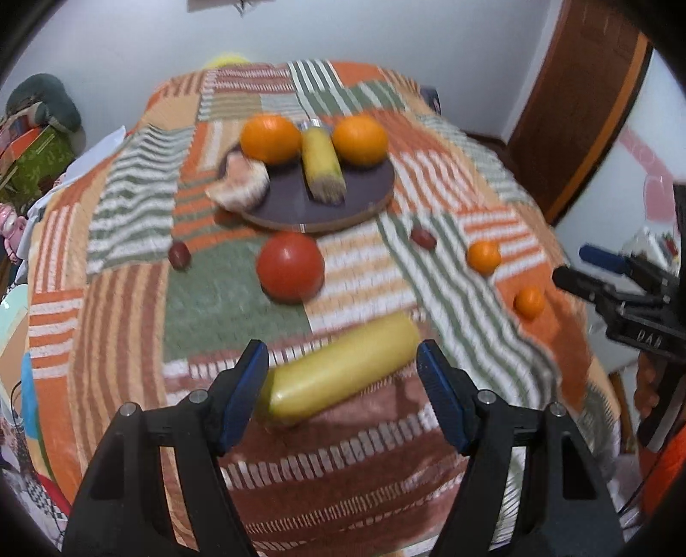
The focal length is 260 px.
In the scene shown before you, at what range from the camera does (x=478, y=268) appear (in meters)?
0.24

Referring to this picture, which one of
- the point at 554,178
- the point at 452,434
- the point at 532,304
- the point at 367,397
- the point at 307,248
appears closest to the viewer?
the point at 452,434

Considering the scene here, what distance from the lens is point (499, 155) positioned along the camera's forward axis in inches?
66.32

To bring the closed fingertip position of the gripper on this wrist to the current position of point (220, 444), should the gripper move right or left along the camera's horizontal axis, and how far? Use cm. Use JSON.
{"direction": "left", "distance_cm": 3.5}

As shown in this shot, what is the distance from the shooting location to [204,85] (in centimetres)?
38.0

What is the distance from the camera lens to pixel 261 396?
12.1 centimetres

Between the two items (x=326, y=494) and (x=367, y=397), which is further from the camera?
(x=367, y=397)

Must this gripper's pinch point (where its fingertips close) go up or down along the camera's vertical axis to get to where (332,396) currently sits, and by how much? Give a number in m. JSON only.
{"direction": "down", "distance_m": 0.030}

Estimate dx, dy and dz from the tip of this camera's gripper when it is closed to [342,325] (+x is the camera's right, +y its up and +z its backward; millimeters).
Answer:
(-1, 0, -53)

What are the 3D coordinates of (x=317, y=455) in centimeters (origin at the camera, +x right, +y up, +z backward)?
(-1.5, -10.3, -12.5)

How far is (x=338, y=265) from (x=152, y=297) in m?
0.16

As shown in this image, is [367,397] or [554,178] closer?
[367,397]

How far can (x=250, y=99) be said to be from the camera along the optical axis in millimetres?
407

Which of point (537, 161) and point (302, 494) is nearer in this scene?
point (302, 494)

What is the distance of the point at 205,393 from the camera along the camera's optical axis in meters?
0.07

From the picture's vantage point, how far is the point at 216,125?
1.151ft

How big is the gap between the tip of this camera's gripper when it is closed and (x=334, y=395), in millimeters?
31

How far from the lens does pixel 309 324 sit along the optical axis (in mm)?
182

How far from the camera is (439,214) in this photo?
0.28 m

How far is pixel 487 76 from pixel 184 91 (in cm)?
188.9

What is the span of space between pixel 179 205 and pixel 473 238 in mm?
319

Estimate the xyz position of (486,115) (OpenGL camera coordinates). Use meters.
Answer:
(1.115, 1.261, -1.559)

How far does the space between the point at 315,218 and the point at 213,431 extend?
0.20 meters

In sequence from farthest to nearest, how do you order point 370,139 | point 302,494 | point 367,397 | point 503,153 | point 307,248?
point 503,153
point 370,139
point 307,248
point 367,397
point 302,494

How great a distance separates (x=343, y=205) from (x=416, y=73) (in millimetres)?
1547

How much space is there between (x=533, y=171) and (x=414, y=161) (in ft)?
6.31

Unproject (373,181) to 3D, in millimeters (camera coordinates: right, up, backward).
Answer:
(32, 103, -272)
